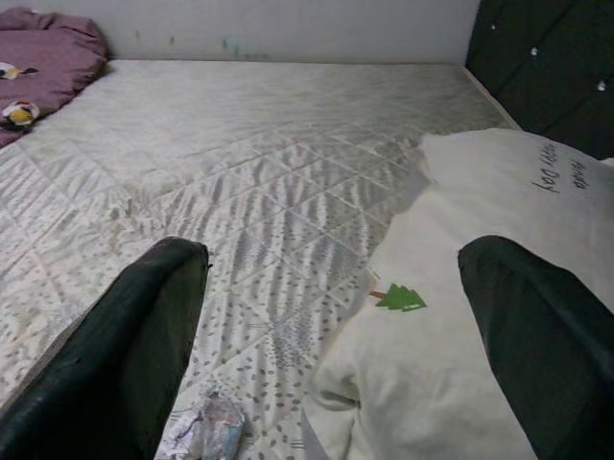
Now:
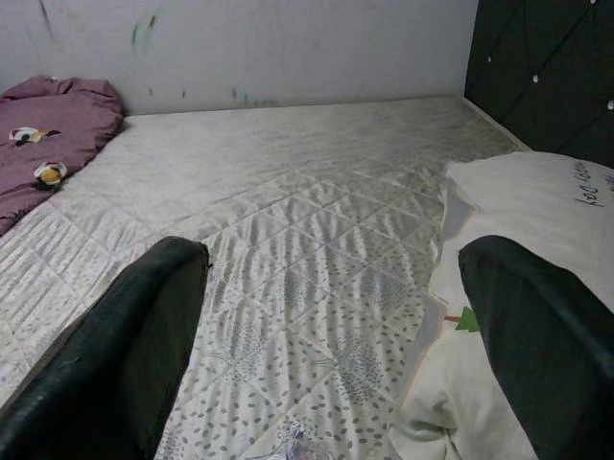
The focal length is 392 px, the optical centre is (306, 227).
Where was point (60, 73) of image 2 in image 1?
[42, 7]
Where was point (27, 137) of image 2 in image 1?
[2, 73]
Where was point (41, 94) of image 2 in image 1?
[20, 28]
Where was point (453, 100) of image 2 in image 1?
[451, 68]
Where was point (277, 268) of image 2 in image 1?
[233, 229]
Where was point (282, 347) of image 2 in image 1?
[221, 308]
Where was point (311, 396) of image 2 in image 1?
[239, 357]
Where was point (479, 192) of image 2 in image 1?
[441, 167]
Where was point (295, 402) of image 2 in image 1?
[223, 362]
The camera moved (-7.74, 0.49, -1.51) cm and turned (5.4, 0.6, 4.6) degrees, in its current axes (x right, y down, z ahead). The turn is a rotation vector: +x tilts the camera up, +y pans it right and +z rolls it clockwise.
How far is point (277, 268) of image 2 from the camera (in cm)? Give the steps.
Same point in image 1: (233, 229)
Lens distortion: small
Corrected for the turn = (233, 229) rotated by (-5.4, -0.6, -4.6) degrees = (230, 272)
Parallax in x = 230 − 277 = -47 px
Pixels from centre = 230 − 306 = -76 px
Depth = (focal length × move right − pixels from centre × move ahead) / parallax = (392 × (-7.74) − (-76) × (-1.51)) / (-47) = (-3034.08 − 114.76) / (-47) = -3148.84 / (-47) = 67.0 cm
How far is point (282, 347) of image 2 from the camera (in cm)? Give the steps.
Same point in image 1: (221, 308)
Lens distortion: small
Corrected for the turn = (221, 308) rotated by (-5.4, -0.6, -4.6) degrees = (223, 355)
Parallax in x = 223 − 282 = -59 px
Pixels from centre = 223 − 306 = -83 px
Depth = (focal length × move right − pixels from centre × move ahead) / parallax = (392 × (-7.74) − (-83) × (-1.51)) / (-59) = (-3034.08 − 125.33) / (-59) = -3159.41 / (-59) = 53.5 cm
